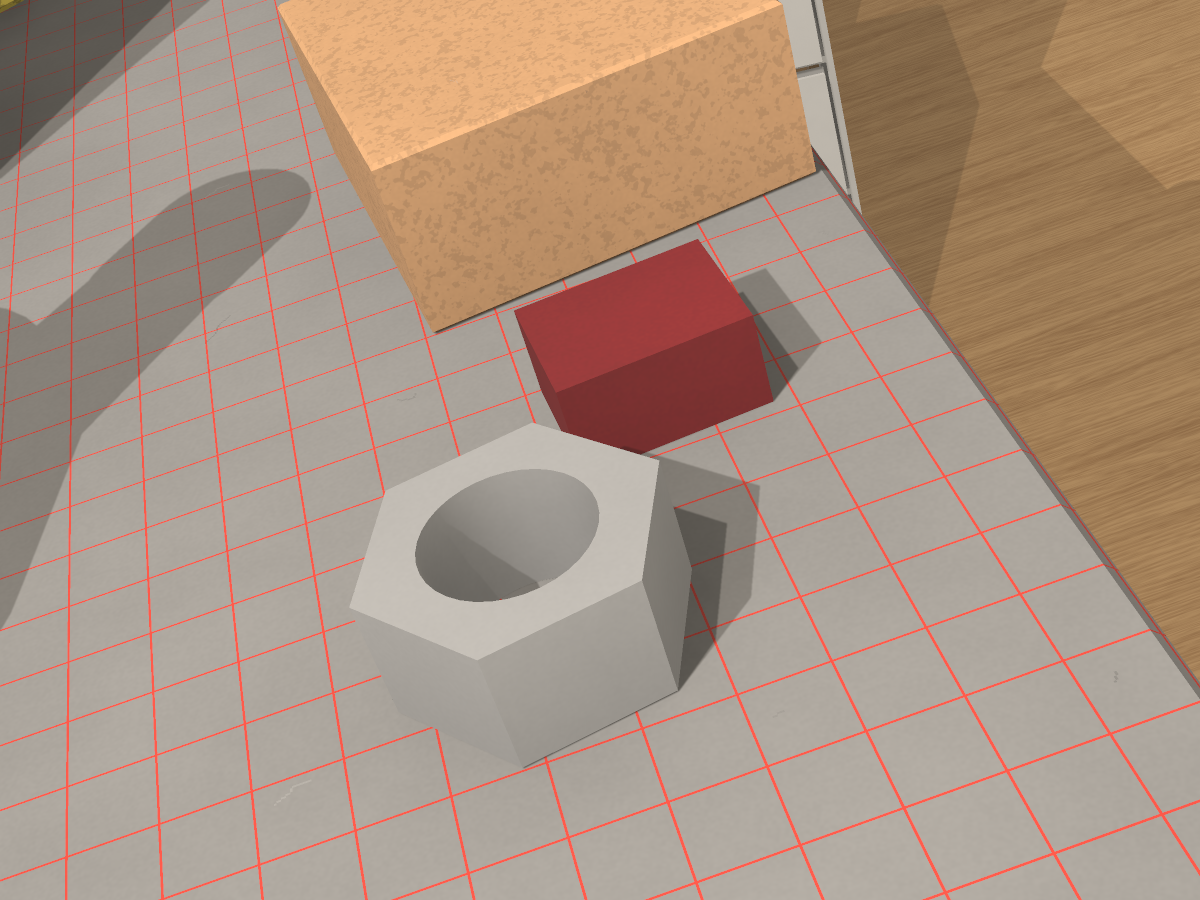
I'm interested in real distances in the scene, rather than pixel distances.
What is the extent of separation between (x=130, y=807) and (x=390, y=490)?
55 millimetres

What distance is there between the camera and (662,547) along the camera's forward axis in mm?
232

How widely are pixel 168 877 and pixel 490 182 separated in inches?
4.91

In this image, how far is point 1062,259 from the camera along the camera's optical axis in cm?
170.2

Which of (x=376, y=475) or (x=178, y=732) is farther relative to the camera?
(x=376, y=475)

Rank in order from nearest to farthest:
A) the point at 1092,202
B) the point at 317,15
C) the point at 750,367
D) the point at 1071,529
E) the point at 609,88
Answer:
the point at 1071,529 → the point at 750,367 → the point at 609,88 → the point at 317,15 → the point at 1092,202

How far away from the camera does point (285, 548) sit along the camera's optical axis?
27.5cm

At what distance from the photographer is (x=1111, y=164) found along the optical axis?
180.1 centimetres

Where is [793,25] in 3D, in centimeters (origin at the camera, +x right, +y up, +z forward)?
(14.3, 31.4, 133.2)

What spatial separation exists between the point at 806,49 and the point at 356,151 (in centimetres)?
108.9

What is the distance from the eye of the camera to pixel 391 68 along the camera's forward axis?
0.313m

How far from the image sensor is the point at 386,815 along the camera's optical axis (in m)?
0.228

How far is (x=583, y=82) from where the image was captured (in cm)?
29.3

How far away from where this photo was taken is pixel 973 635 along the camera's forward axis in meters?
0.227

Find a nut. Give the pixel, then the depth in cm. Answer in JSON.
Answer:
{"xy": [549, 635], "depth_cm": 21.8}

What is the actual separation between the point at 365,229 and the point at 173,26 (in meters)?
0.131

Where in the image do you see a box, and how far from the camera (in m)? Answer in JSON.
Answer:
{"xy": [546, 129], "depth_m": 0.295}

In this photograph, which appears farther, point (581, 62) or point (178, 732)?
point (581, 62)

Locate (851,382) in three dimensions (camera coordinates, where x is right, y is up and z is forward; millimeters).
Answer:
(38, 10, 271)
